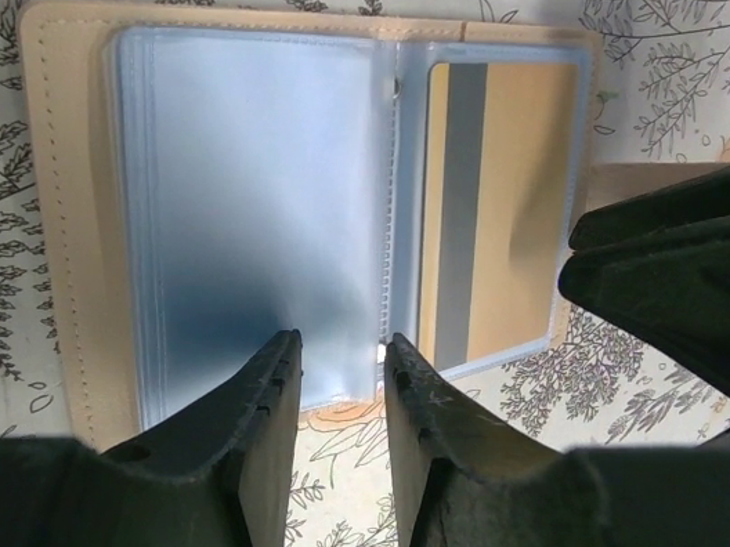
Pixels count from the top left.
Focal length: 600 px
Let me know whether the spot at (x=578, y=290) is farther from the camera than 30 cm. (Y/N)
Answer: N
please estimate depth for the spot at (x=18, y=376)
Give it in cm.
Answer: 12.3
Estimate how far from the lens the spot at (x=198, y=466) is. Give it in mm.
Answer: 68
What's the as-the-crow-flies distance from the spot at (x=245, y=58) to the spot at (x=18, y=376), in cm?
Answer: 8.2
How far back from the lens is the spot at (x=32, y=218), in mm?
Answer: 116
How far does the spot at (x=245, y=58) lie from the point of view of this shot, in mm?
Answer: 123
